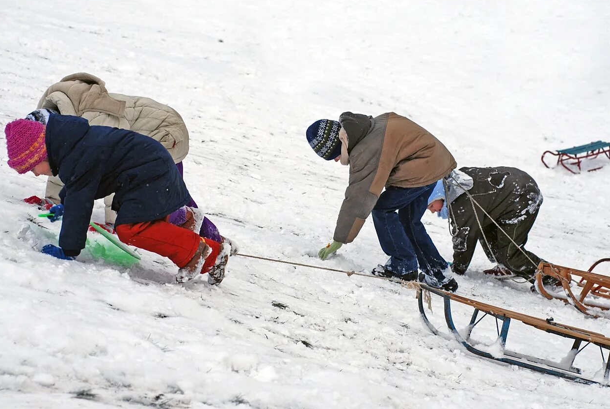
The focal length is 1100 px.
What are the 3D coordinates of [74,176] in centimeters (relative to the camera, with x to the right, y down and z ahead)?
(-141, -17, 675)

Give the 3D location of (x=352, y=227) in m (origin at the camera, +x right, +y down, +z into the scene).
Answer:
(0.42, 0.20, 9.80)

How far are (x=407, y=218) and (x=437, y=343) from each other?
3.39 m

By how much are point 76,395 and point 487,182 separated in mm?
7858

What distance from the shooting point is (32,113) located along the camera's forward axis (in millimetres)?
8242

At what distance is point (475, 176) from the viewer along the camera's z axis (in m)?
11.5

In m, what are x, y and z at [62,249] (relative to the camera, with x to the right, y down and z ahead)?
(-1.55, 0.29, 7.04)

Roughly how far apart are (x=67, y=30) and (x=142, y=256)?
732 inches

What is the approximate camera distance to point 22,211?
8.66m

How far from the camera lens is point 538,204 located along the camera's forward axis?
11589 mm

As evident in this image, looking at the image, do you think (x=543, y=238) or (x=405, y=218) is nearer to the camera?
(x=405, y=218)

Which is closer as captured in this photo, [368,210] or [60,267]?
[60,267]

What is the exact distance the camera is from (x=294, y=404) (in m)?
4.82

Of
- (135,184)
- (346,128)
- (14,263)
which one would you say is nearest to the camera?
(14,263)

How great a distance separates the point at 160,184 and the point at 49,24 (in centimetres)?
2007

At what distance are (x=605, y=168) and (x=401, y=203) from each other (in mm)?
13566

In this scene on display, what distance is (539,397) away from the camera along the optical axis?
654 cm

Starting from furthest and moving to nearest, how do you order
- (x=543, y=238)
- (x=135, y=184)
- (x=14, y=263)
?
(x=543, y=238), (x=135, y=184), (x=14, y=263)

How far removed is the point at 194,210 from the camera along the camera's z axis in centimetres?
901

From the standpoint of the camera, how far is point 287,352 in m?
6.11

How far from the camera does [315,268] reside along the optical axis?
10515 mm

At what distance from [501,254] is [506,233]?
0.33 metres

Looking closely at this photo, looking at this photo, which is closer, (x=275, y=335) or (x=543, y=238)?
(x=275, y=335)
